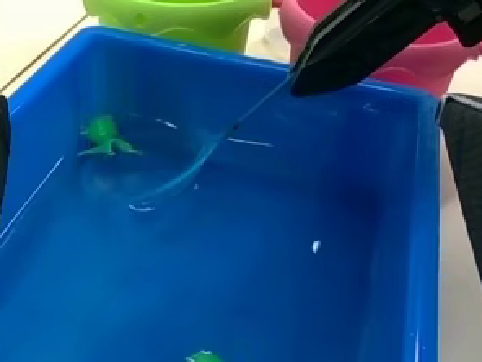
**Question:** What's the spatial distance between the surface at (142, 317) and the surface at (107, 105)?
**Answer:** I'd say 134 millimetres.

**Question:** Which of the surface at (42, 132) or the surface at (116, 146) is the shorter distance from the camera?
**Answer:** The surface at (42, 132), by the look of it.

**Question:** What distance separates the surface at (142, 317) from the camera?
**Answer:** 272 millimetres, roughly.

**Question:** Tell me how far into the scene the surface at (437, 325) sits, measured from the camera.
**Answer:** 208 millimetres, roughly.

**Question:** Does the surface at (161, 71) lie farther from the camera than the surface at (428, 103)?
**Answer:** yes

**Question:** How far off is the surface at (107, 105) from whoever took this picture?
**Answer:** Approximately 354 millimetres.

